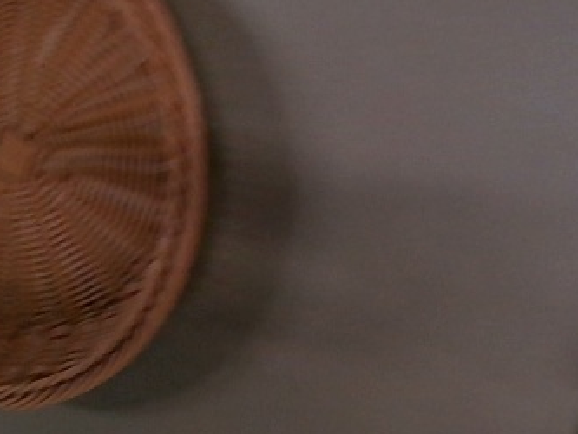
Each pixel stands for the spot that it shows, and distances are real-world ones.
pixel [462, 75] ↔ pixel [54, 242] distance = 26.5 cm
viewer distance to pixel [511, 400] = 36.0 cm
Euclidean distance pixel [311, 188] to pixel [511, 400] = 15.9 cm
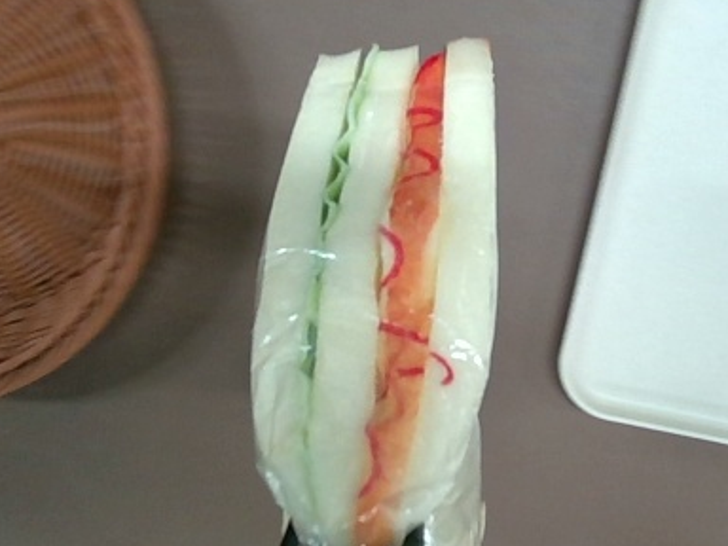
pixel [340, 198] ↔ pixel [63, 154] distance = 32.5 cm
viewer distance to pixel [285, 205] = 14.8 cm
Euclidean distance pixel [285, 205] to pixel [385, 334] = 3.4 cm
